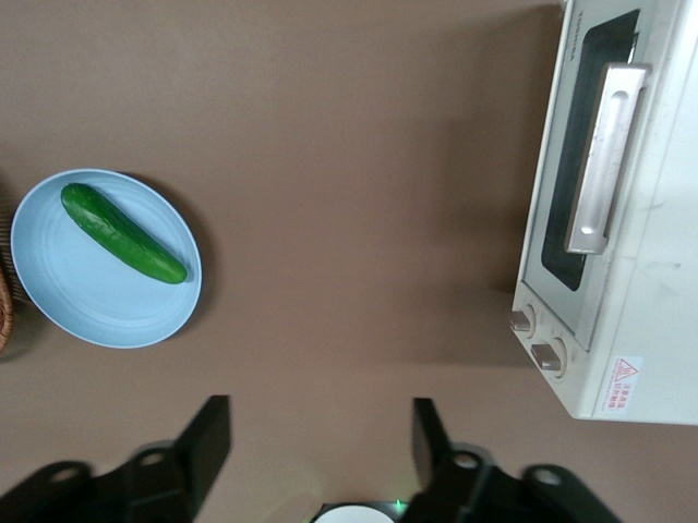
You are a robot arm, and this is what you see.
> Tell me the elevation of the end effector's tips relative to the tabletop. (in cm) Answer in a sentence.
The drop is 36.9 cm.
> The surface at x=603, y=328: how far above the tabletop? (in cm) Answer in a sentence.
Its height is 20.8 cm.
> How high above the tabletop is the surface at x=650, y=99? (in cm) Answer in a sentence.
Its height is 20.0 cm.
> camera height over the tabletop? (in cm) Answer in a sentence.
It's 49.8 cm up.
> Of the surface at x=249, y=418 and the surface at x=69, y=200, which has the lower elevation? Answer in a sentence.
It's the surface at x=249, y=418.
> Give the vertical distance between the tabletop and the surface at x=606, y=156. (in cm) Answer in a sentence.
Its height is 19.1 cm.
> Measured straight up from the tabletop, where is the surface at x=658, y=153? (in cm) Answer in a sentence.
Its height is 20.9 cm.
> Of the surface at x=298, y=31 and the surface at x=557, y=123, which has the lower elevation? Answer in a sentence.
The surface at x=298, y=31 is lower.
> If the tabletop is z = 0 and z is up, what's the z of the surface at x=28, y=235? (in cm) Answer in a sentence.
It's 1.9 cm up.
